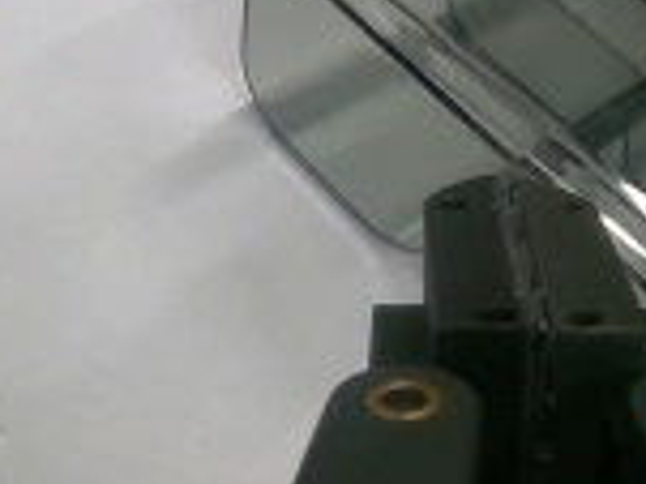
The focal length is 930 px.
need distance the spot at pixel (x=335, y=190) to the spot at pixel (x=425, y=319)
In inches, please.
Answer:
about 4.3 inches
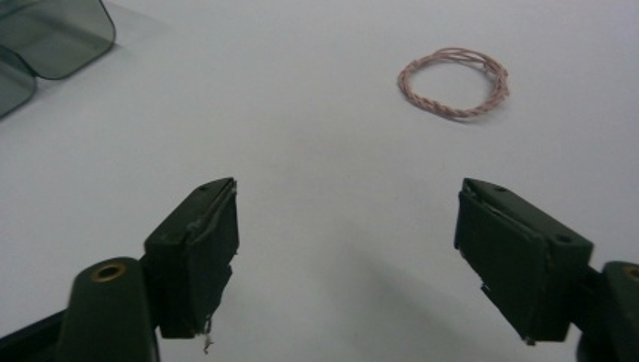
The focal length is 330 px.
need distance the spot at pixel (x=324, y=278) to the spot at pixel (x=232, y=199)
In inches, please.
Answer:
about 2.4 inches
